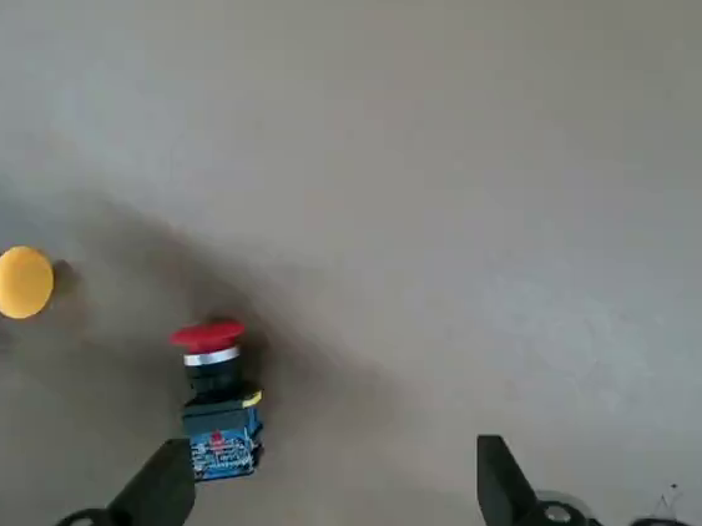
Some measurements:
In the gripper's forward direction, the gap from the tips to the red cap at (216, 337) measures 4 inches.
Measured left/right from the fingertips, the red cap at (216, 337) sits 3 inches to the left.
